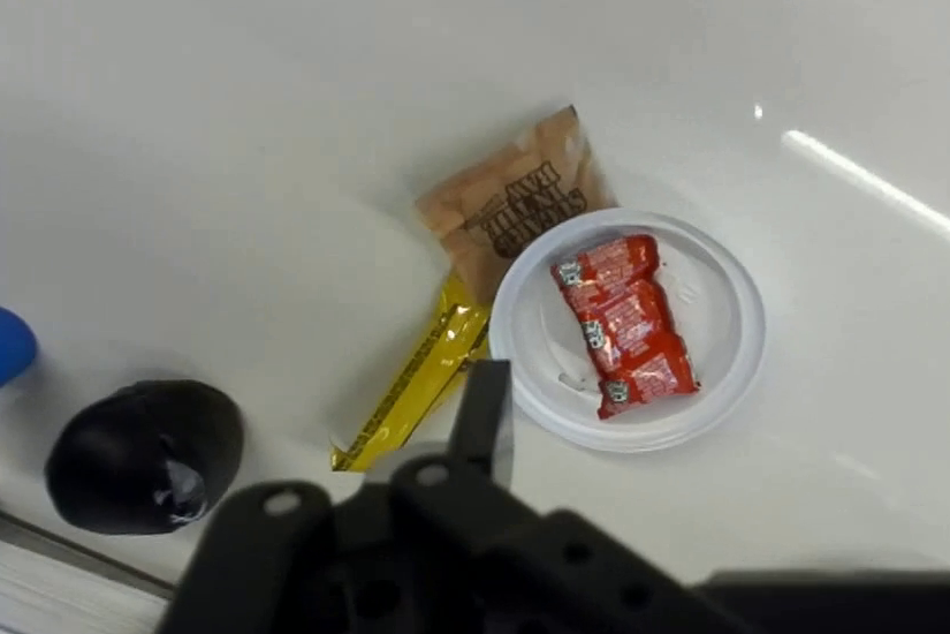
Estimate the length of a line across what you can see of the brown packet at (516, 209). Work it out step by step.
Physical size: about 5.8 cm
Edge pixels: (448, 254), (595, 160)
Size in the image = sqrt((595 - 448)^2 + (254 - 160)^2) = 174 px
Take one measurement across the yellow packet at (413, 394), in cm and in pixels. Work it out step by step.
Physical size: about 7.4 cm
Edge pixels: (362, 471), (475, 304)
Size in the image = sqrt((475 - 362)^2 + (471 - 304)^2) = 202 px
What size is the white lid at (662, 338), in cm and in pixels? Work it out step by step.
Physical size: about 9.6 cm
Edge pixels: (495, 304), (760, 359)
Size in the image = sqrt((760 - 495)^2 + (359 - 304)^2) = 271 px
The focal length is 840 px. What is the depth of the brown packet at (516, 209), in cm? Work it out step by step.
Depth = focal length * physical size / size in the image = 840 * 5.8 / 174 = 28.0 cm
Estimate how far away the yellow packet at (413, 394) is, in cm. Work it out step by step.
Depth = focal length * physical size / size in the image = 840 * 7.4 / 202 = 30.8 cm
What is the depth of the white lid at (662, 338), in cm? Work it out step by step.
Depth = focal length * physical size / size in the image = 840 * 9.6 / 271 = 29.8 cm
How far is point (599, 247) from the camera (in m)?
0.284
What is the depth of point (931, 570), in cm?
33.4
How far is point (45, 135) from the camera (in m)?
0.293
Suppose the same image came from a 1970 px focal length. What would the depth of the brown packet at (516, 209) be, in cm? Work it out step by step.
Depth = focal length * physical size / size in the image = 1970 * 5.8 / 174 = 65.7 cm
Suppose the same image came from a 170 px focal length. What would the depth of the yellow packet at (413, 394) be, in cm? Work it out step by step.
Depth = focal length * physical size / size in the image = 170 * 7.4 / 202 = 6.2 cm
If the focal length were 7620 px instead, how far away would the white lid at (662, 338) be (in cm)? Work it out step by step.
Depth = focal length * physical size / size in the image = 7620 * 9.6 / 271 = 269.9 cm
